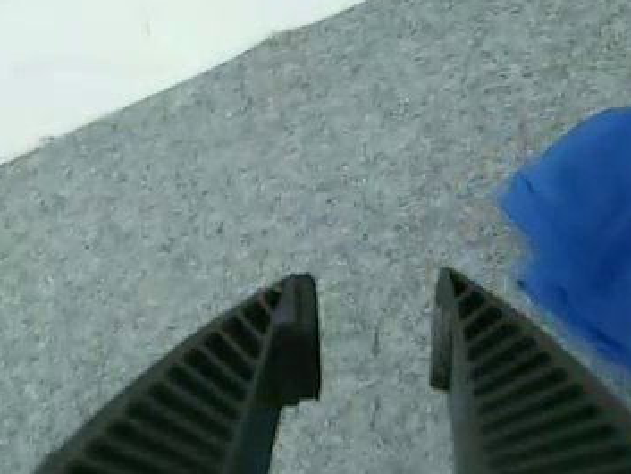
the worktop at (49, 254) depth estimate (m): 0.536
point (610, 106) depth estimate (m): 0.416
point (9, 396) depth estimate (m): 0.499
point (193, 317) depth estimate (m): 0.470
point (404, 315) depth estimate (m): 0.416
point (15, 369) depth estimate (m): 0.507
